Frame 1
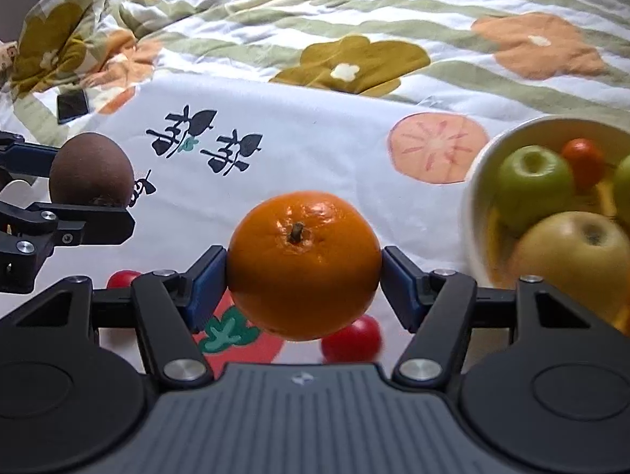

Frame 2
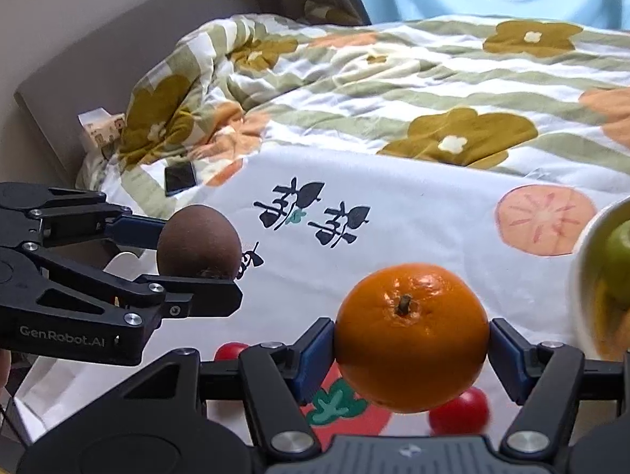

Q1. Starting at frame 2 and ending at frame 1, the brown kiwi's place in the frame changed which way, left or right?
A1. Left.

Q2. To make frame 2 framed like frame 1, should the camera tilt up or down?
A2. Down.

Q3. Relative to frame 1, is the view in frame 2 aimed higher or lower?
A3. Higher.

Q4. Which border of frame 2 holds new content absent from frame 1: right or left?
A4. Left.

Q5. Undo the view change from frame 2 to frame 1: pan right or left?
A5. Left.

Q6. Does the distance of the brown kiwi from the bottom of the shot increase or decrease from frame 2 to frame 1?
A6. Increase.

